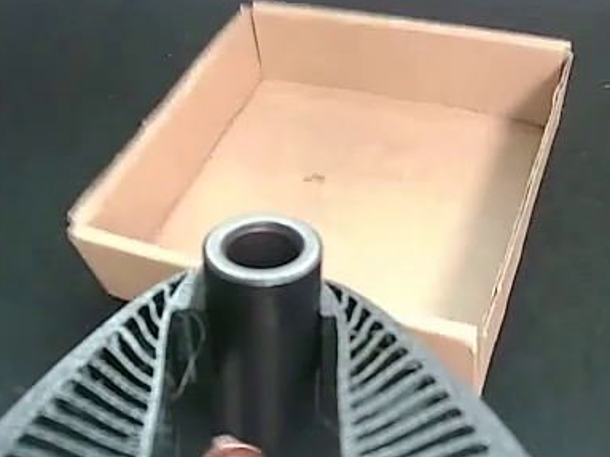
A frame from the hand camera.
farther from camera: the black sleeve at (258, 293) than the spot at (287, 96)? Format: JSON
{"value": false}
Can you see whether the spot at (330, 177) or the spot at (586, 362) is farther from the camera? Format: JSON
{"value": "spot at (330, 177)"}
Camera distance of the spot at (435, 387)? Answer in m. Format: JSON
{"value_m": 0.104}
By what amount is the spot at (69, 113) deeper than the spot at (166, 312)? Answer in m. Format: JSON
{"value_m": 0.273}
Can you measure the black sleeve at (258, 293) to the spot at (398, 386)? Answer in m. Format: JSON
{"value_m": 0.026}
